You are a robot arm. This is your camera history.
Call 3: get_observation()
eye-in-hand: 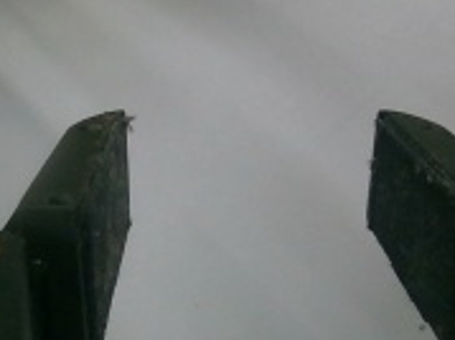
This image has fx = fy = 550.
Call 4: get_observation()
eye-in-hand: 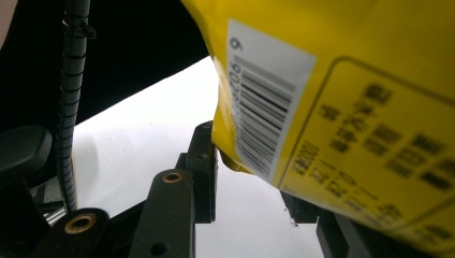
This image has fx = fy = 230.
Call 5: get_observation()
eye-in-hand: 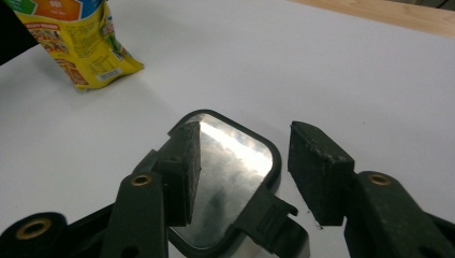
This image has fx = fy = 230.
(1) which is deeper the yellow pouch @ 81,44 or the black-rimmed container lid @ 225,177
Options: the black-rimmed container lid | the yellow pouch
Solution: the yellow pouch
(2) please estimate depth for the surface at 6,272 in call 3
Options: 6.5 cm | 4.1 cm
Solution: 6.5 cm
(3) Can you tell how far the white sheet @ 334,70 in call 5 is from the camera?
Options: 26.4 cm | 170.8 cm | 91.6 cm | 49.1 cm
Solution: 26.4 cm
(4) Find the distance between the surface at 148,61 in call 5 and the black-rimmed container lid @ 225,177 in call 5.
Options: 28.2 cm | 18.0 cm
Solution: 28.2 cm
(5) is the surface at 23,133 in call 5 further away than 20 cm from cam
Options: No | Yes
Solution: Yes
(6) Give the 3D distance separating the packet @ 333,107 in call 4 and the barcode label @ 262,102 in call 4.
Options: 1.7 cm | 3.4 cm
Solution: 1.7 cm
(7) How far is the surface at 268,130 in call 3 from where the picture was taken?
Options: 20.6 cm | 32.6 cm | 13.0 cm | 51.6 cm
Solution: 20.6 cm
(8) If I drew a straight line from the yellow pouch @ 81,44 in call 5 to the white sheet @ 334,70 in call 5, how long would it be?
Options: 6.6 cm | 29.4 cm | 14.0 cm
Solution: 29.4 cm
